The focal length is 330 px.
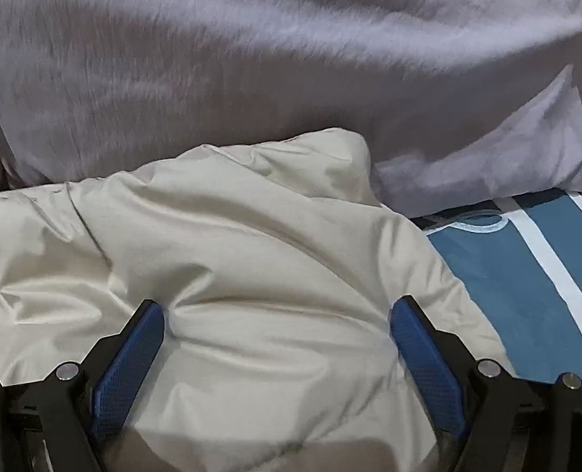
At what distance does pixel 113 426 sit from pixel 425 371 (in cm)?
8.8

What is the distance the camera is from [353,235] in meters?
0.119

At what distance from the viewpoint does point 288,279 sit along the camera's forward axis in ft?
0.353

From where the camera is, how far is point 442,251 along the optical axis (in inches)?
7.91

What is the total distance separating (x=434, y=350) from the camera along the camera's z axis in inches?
3.27

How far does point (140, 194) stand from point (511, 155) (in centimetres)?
23.4

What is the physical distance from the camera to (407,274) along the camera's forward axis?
0.125 metres

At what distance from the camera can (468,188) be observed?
0.194 metres

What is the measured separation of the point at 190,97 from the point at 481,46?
0.523 ft

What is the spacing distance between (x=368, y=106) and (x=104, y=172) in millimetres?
135

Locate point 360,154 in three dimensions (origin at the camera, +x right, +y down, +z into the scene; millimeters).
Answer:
(30, -34, 133)

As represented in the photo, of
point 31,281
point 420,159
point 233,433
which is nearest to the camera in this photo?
point 233,433

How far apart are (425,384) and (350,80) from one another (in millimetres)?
122

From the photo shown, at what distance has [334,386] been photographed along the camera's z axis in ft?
0.309

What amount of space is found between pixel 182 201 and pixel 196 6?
7.8 centimetres

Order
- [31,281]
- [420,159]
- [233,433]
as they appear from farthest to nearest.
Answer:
[420,159]
[31,281]
[233,433]

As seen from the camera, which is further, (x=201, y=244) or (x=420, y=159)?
(x=420, y=159)

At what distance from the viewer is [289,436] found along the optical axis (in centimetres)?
8.5

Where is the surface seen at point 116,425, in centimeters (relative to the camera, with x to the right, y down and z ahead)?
(-4.5, 5.2, 6.8)

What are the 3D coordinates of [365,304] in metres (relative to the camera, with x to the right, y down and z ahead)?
(0.027, 0.025, 0.114)

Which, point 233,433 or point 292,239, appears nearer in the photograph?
point 233,433

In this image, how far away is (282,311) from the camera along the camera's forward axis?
0.109 metres

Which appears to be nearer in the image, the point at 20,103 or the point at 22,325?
the point at 22,325
